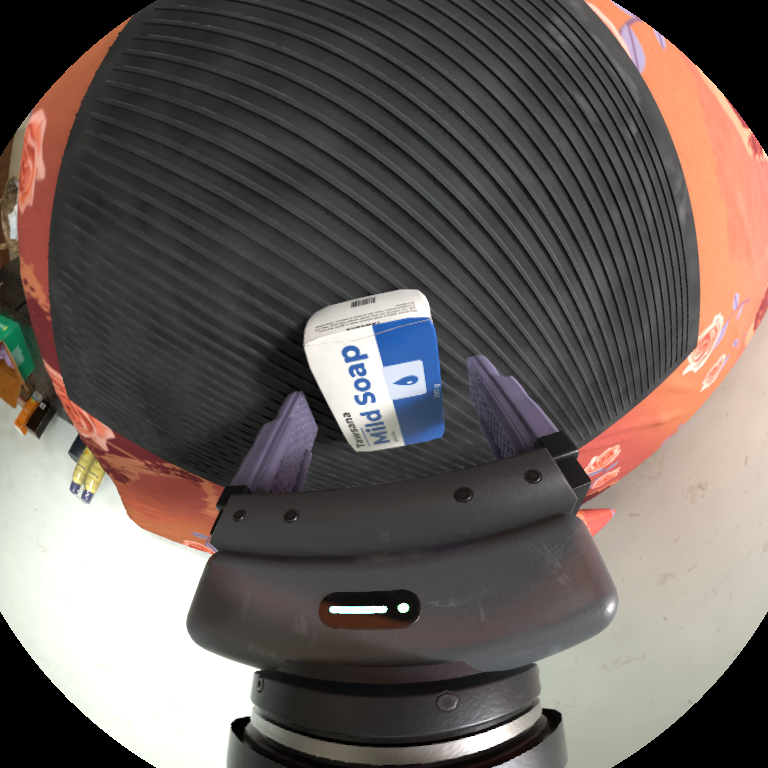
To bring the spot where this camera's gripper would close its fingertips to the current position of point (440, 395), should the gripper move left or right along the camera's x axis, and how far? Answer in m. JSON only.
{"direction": "right", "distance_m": 0.028}

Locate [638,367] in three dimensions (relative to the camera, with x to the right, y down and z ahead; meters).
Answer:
(0.260, -0.017, 0.187)

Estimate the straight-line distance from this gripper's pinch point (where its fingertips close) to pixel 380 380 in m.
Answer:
0.023

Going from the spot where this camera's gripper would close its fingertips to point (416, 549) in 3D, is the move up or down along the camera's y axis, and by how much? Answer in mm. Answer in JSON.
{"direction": "down", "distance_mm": 28}

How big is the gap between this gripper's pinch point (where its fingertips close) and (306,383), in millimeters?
58

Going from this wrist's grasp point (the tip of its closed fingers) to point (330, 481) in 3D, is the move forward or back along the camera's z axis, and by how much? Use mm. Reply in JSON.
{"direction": "forward", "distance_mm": 116}

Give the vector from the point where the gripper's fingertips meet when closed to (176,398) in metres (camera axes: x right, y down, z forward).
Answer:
(-0.174, 0.006, 0.024)

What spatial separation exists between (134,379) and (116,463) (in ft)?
0.941

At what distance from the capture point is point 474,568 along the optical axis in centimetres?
4.0

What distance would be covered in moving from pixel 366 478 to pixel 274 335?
184mm

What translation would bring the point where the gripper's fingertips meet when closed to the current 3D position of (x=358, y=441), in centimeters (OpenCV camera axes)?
(-1.8, 3.0, 1.2)

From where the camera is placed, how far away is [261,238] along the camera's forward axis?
0.361ft

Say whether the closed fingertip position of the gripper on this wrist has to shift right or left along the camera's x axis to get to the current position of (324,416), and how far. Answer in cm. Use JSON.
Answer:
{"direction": "left", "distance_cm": 4.7}

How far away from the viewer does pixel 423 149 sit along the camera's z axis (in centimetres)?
8.7

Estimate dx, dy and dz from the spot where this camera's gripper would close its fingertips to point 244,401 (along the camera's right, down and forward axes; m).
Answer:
(-0.108, 0.007, 0.032)

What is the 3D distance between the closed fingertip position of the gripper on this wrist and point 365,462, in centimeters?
11.6

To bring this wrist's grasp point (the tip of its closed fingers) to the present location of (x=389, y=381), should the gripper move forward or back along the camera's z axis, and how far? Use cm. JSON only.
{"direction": "back", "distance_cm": 2.1}

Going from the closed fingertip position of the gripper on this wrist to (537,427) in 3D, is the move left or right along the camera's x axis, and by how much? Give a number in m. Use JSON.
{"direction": "right", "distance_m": 0.050}

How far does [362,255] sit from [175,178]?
113 millimetres

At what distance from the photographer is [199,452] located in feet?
0.760
